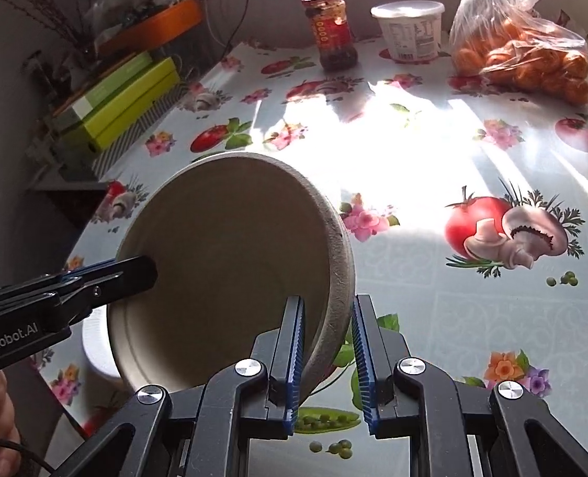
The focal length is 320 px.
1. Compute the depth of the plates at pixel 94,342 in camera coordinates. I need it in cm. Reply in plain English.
The z-distance from the camera to the plates at pixel 94,342 is 23.1 cm.
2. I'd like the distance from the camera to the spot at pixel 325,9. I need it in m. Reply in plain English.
The spot at pixel 325,9 appears at a camera distance of 0.398 m.
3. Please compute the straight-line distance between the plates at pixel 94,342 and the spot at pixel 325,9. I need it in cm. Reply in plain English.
Taking depth into account, the plates at pixel 94,342 and the spot at pixel 325,9 are 51.6 cm apart.
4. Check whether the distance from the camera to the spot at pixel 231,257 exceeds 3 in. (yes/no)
yes
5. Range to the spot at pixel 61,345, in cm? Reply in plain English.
The z-distance from the camera to the spot at pixel 61,345 is 29.3 cm.
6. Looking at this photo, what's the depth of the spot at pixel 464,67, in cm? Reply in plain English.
The spot at pixel 464,67 is at a depth of 34.2 cm.
